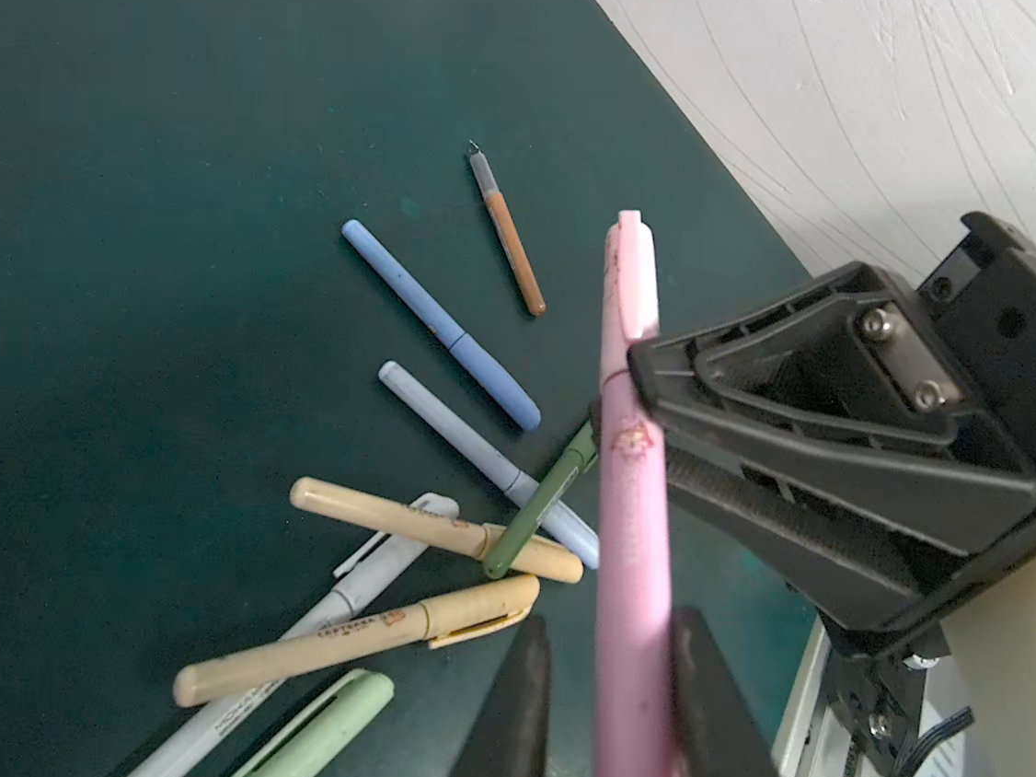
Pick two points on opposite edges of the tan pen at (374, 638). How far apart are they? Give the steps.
Real size ≈ 13.2 cm
Edges: (173, 692), (536, 596)
Apparent size = √((536 - 173)² + (692 - 596)²) = 375 px
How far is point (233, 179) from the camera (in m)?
0.300
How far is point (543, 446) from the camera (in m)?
0.332
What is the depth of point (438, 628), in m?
0.238
